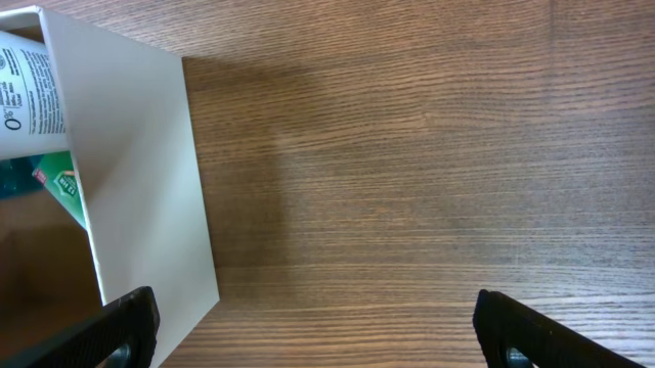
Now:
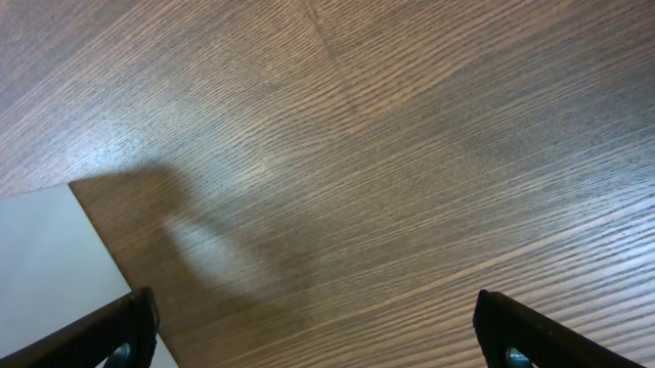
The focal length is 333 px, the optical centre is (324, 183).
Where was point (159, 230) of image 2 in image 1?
[267, 147]
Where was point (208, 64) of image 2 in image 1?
out of view
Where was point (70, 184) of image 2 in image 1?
[183, 59]
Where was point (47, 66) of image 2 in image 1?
out of view
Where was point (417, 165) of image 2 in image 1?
[582, 178]
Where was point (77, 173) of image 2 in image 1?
[197, 50]
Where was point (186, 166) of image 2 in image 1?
[335, 89]
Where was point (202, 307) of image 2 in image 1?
[278, 245]
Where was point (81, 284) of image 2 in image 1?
[171, 173]
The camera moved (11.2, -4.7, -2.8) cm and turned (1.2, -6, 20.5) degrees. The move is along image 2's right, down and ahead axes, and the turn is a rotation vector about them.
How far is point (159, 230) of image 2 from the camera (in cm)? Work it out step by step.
Same point in image 1: (267, 147)
Lens distortion: small
With the camera's turn undone = (267, 147) rotated by (-1.2, 6, -20.5) degrees = (294, 170)
Disparity in x = 294 - 159 = 135 px
Pixels from centre = 294 - 324 = -30 px
Depth = (focal length * move right - pixels from centre * move ahead) / disparity = (333 * 11.2 - (-30) * (-2.8)) / 135 = (3729.6 - 84) / 135 = 3645.6 / 135 = 27.0 cm
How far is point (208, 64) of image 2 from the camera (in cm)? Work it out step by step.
Same point in image 1: out of view, so can't triangulate
Estimated depth ≈ 22.9 cm
